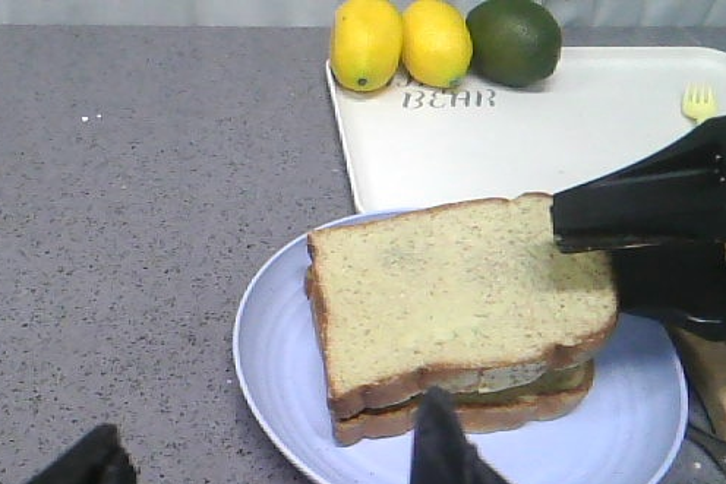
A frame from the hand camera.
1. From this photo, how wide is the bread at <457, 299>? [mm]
145 mm
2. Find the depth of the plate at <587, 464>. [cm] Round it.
35 cm
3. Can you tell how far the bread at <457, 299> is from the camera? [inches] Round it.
14 in
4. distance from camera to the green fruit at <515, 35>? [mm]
588 mm
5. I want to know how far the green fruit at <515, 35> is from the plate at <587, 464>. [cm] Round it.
39 cm
